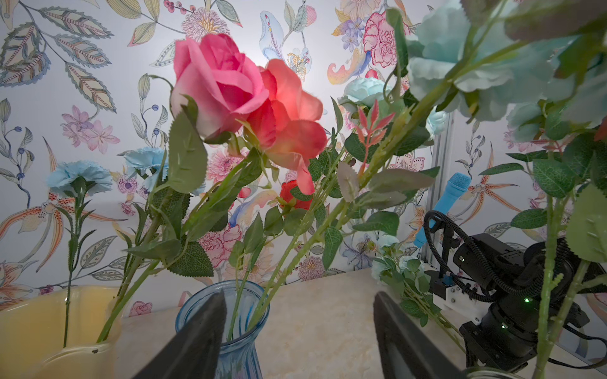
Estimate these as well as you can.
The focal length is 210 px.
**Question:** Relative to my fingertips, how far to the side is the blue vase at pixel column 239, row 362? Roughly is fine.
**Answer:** 7 centimeters left

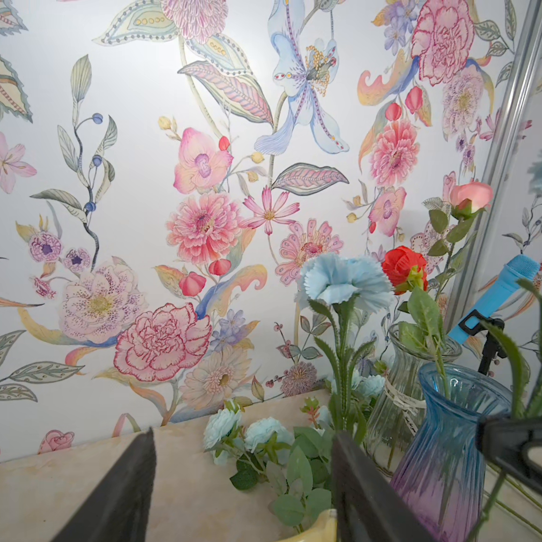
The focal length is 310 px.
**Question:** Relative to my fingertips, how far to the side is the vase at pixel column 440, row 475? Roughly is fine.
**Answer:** 22 centimeters right

